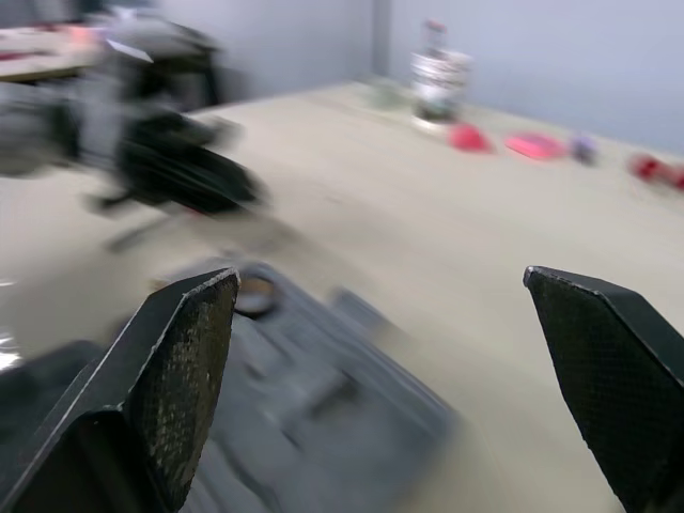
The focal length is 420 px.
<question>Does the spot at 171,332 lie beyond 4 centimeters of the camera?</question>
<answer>Yes.</answer>
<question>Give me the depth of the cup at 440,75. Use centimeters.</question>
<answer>58.2</answer>
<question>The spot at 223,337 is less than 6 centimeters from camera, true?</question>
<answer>No.</answer>
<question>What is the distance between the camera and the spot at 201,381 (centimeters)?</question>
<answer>7.6</answer>
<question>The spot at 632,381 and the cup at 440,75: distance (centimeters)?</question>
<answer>59.4</answer>
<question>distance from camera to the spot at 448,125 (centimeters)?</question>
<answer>61.9</answer>
